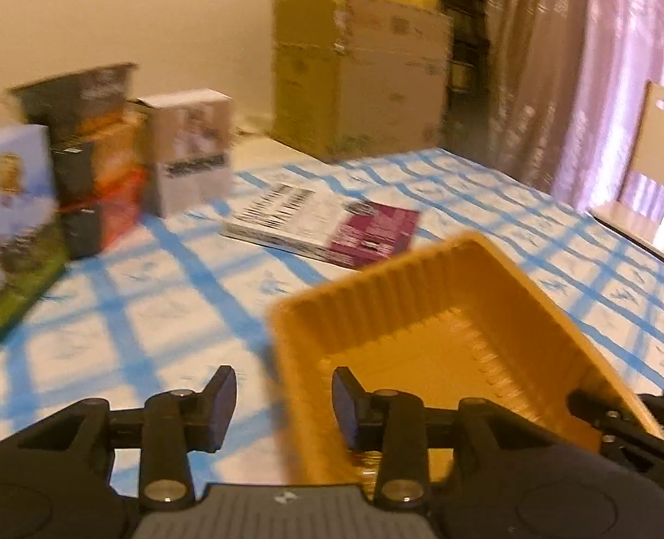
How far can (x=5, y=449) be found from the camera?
0.053 metres

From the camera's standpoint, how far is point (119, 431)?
0.080 metres

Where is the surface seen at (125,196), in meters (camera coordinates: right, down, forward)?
(-0.290, -0.106, 0.512)

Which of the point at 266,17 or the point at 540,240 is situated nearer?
the point at 540,240

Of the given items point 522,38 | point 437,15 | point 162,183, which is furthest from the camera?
point 522,38

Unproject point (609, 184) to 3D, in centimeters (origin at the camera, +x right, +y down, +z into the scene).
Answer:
(114.0, -34.5, 133.4)

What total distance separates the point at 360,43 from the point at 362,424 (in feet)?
2.833

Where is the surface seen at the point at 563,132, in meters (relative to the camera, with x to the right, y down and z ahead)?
(1.030, -0.595, 1.487)

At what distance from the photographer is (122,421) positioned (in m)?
0.081

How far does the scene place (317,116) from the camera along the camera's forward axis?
879mm

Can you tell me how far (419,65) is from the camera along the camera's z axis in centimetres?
90.9

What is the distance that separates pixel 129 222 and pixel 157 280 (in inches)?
6.20

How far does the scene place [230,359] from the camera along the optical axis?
35.5 cm

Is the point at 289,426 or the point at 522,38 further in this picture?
the point at 522,38

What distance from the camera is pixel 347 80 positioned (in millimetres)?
806

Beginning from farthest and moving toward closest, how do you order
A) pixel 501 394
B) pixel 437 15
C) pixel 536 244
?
pixel 437 15
pixel 536 244
pixel 501 394

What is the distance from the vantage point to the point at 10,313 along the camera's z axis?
0.326 m

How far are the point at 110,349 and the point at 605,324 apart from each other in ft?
1.977

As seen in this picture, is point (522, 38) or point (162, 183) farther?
point (522, 38)

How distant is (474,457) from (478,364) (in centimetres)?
27.6

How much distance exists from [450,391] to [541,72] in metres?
1.712

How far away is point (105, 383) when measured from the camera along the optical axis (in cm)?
30.4

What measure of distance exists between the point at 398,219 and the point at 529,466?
0.558m
